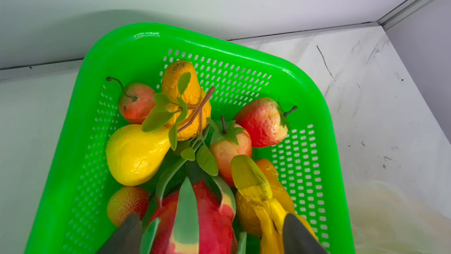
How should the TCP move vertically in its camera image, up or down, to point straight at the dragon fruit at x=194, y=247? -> Down.
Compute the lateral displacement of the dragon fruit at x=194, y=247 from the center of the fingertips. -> My estimate is 1.3 centimeters to the left.
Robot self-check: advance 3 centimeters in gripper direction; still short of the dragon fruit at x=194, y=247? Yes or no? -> yes
